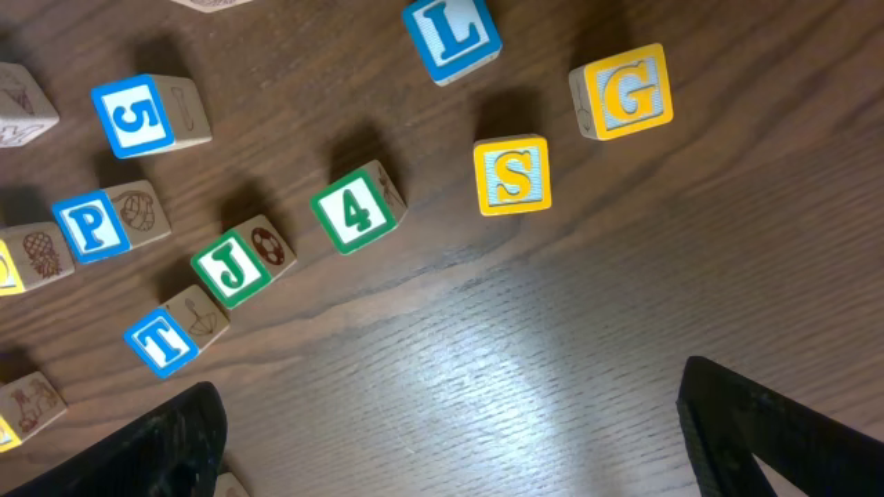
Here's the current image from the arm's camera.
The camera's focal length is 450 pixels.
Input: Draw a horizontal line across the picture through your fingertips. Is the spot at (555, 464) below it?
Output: yes
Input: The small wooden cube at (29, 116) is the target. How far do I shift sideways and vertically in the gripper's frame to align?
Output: 19.3 centimeters to the left, then 4.0 centimeters up
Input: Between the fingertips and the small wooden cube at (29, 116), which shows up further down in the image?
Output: the fingertips
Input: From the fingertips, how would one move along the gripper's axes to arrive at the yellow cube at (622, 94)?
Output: 7.1 centimeters to the right, then 5.3 centimeters up, then 11.0 centimeters forward
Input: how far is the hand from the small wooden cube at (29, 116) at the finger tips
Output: 24.2 centimeters
